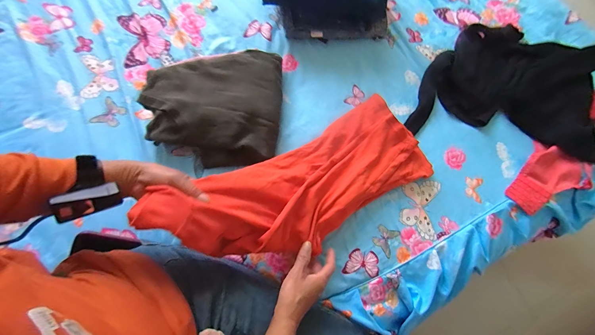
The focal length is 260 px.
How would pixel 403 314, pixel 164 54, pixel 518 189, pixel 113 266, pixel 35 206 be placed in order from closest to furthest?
pixel 35 206
pixel 113 266
pixel 403 314
pixel 518 189
pixel 164 54

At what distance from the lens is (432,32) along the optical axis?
2.340ft

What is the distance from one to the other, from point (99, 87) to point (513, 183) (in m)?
0.974

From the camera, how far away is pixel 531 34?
0.719m

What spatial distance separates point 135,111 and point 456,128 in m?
0.751

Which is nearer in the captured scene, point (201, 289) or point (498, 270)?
point (201, 289)

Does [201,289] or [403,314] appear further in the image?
[403,314]

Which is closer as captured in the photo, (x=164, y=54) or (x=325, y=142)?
(x=325, y=142)

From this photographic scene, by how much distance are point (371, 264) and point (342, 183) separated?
171mm

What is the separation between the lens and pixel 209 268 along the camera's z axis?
1.414ft

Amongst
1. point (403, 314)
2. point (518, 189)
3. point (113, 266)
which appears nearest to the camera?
point (113, 266)

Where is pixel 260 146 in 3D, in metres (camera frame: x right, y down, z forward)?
(-0.079, -0.045, 0.561)

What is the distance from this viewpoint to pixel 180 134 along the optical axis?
0.534 m

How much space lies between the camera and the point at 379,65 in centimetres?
69.0

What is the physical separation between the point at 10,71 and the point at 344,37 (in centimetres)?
80.0

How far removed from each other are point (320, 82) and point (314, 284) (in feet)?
1.522

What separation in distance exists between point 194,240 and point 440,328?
183.8cm

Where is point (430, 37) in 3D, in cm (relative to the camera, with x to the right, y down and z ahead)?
(35.7, -34.9, 70.7)

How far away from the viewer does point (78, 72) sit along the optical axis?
2.060ft

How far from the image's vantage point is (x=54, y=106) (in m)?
0.594

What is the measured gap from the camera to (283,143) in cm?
58.7

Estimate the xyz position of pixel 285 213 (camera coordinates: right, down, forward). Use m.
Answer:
(-0.020, 0.078, 0.450)

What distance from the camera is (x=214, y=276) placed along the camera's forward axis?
1.375 ft
